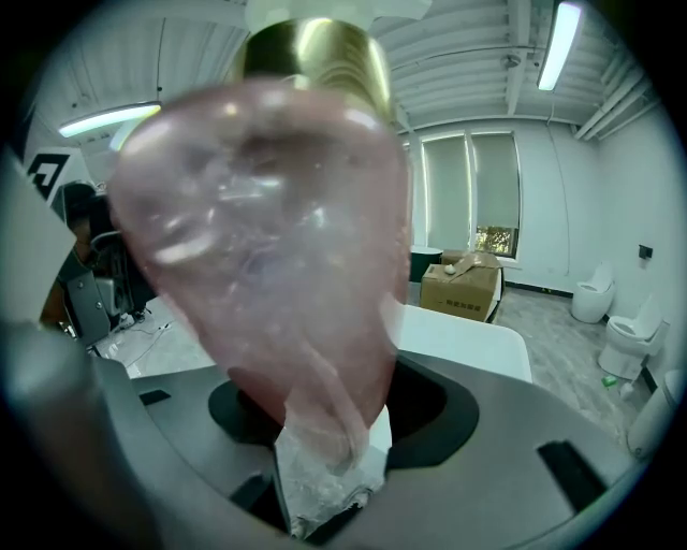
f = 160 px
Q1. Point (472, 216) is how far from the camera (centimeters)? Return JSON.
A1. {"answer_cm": 219.4}

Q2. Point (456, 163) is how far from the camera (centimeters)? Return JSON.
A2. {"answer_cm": 211.1}

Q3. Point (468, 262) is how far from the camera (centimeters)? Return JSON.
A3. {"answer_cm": 141.8}

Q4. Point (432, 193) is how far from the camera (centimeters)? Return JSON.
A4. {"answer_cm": 257.0}

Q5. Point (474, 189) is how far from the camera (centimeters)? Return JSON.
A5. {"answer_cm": 204.0}

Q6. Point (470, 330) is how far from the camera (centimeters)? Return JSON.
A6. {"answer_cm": 65.2}

